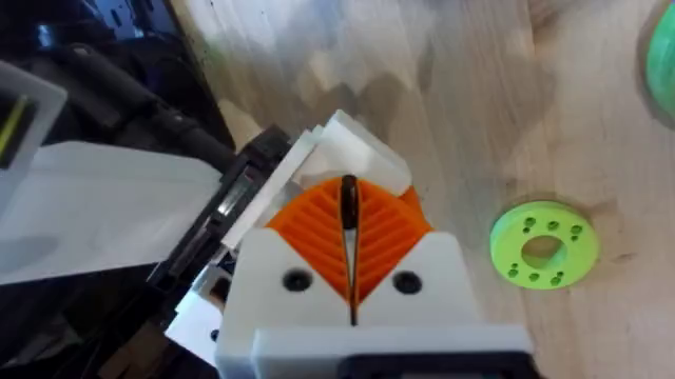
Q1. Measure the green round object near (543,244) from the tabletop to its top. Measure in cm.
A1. 2.0 cm

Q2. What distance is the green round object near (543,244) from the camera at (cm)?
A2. 36.7 cm

